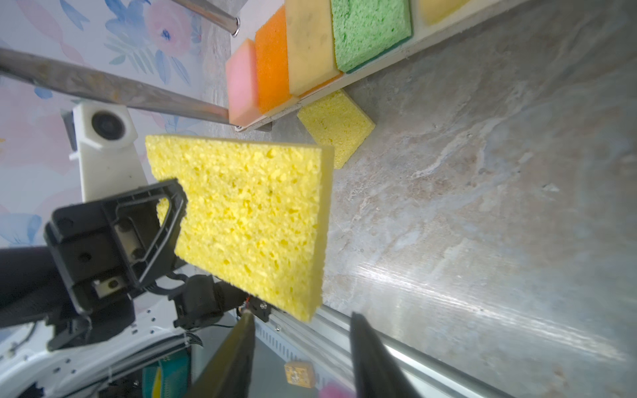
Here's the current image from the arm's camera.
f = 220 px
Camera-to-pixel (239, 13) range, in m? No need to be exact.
0.41 metres.
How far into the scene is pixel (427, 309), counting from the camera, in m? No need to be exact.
0.26 metres.
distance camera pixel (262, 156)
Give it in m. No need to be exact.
0.10 metres.
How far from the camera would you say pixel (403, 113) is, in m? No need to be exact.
0.27 metres.
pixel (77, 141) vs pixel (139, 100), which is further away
Pixel (139, 100).
